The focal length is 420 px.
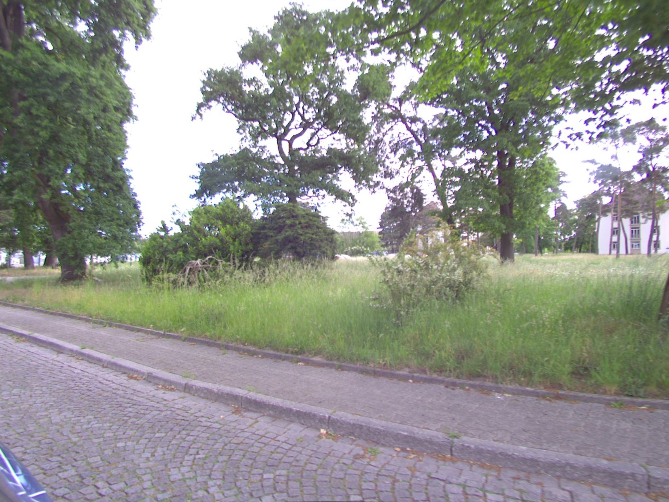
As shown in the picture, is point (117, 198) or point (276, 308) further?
point (117, 198)

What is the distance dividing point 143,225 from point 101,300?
1537 cm

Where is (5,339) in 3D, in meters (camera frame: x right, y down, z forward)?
(-6.49, 1.68, 8.22)

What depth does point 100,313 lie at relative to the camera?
9.76 m

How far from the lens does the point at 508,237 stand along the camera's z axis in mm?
35073

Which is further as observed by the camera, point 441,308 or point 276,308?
point 276,308

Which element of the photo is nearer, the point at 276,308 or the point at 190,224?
the point at 276,308

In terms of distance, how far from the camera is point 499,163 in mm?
34704

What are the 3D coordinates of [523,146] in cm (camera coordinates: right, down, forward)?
(295, -159, 650)

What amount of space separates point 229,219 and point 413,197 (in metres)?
24.1

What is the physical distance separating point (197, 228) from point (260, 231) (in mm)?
2373

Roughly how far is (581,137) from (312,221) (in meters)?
10.6

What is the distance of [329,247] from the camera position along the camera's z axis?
16332 millimetres

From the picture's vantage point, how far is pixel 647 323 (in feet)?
19.6

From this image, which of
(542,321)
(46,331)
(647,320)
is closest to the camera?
(647,320)

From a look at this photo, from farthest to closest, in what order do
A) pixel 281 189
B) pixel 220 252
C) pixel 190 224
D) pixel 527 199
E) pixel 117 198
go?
1. pixel 527 199
2. pixel 117 198
3. pixel 281 189
4. pixel 190 224
5. pixel 220 252

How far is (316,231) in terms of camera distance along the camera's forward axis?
15890 millimetres

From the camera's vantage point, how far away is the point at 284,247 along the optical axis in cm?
1562

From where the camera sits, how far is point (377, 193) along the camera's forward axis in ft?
130

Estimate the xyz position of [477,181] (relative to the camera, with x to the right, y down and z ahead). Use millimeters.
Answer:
(10822, -5145, 31648)

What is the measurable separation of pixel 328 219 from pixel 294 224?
64.9 inches

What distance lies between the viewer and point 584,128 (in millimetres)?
5971

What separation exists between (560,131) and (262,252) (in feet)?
38.8
